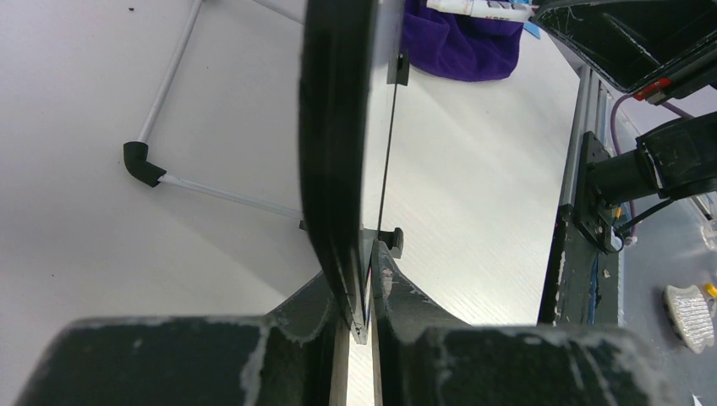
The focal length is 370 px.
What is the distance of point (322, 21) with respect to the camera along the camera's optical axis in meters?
0.046

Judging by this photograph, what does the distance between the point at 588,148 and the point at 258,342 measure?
590mm

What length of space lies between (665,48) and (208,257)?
288mm

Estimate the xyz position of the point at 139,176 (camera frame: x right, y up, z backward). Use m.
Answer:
(-0.116, 0.014, -0.188)

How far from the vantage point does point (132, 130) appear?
0.195 meters

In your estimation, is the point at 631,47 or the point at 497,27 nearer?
the point at 631,47

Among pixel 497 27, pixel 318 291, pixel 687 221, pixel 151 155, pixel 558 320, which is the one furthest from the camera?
pixel 687 221

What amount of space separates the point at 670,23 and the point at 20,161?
0.340m

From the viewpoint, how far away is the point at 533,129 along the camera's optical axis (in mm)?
466

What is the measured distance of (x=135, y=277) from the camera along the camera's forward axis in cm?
17.5

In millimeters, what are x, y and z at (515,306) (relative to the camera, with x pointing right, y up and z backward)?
(139, -94, -334)

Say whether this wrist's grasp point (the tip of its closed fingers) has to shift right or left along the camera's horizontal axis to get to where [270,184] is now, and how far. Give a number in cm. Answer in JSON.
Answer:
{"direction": "left", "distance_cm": 5.7}

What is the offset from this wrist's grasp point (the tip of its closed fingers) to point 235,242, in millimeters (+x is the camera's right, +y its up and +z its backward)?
(-71, -3, -58)

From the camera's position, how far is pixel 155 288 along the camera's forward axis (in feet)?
0.584

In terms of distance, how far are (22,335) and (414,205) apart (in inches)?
9.49

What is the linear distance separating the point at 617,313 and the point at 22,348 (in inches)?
20.79

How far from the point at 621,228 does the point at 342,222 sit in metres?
0.572

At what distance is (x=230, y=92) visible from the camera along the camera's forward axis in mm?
235

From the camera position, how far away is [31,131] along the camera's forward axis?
0.557 feet

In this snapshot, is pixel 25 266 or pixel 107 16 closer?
pixel 25 266

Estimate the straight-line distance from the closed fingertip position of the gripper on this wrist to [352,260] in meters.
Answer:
0.083

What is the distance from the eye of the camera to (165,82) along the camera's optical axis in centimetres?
21.3

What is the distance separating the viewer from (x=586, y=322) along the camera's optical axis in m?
0.390

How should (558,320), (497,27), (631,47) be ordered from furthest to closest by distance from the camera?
(497,27)
(558,320)
(631,47)

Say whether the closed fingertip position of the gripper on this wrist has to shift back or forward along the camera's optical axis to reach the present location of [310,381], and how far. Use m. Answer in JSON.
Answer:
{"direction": "back", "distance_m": 0.105}

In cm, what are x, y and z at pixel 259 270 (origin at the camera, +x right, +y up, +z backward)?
(-6.0, -3.8, -21.1)

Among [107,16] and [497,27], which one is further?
[497,27]
